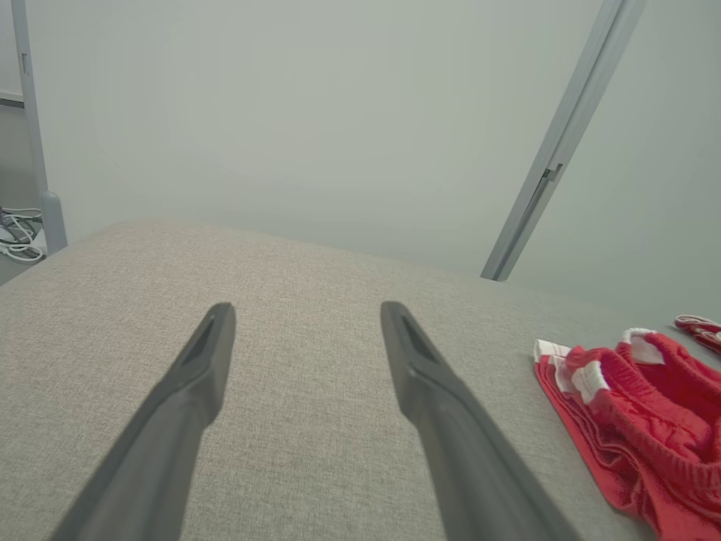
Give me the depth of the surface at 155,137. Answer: Roughly 692 mm
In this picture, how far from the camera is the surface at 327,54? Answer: Roughly 652 mm
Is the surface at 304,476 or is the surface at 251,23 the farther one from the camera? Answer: The surface at 251,23
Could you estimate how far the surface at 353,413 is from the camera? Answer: Roughly 242 mm
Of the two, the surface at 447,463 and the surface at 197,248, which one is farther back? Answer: The surface at 197,248
